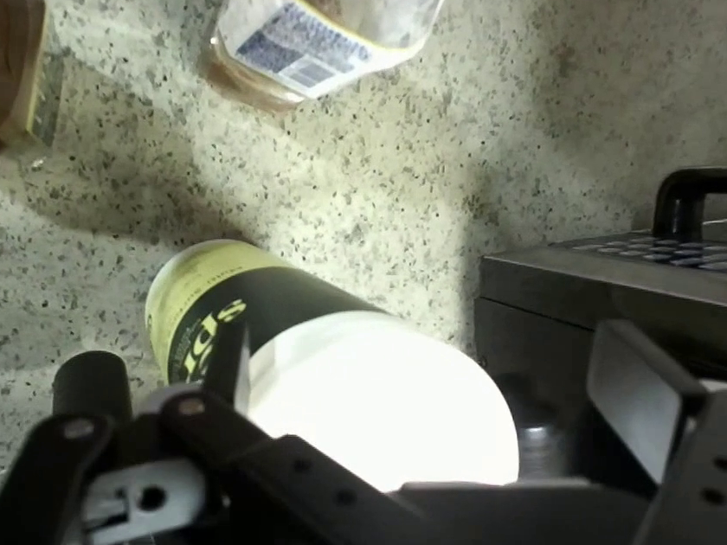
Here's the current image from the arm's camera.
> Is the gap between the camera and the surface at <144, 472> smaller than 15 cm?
Yes.
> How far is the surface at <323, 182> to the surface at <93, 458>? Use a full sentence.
The 3D distance between the surface at <323, 182> and the surface at <93, 458> comes to 28.6 cm.
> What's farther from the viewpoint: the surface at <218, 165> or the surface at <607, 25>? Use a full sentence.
Comparing the surface at <218, 165> with the surface at <607, 25>, the object at greater depth is the surface at <607, 25>.
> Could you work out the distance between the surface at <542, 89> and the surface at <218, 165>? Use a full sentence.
The Euclidean distance from the surface at <542, 89> to the surface at <218, 165> measures 21.5 cm.
